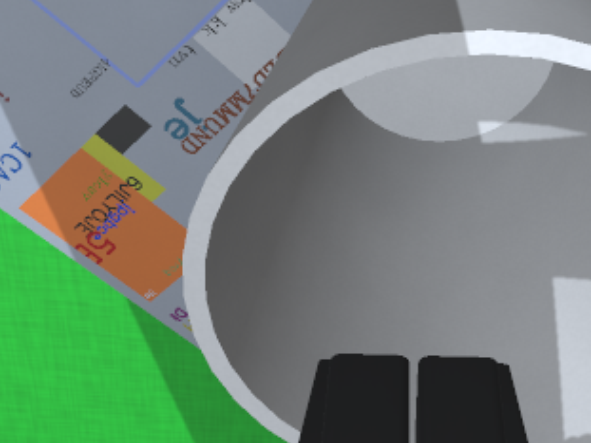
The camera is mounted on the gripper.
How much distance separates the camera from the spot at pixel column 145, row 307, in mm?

Its depth is about 248mm.

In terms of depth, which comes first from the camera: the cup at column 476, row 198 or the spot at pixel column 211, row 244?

I'd say the spot at pixel column 211, row 244.

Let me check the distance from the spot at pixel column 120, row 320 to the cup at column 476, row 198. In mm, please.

Just about 127mm.

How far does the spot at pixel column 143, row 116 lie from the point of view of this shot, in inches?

Looks like 8.5in.

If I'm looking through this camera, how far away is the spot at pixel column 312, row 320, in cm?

15.8cm, roughly.

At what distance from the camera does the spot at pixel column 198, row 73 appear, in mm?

Depth: 207mm.

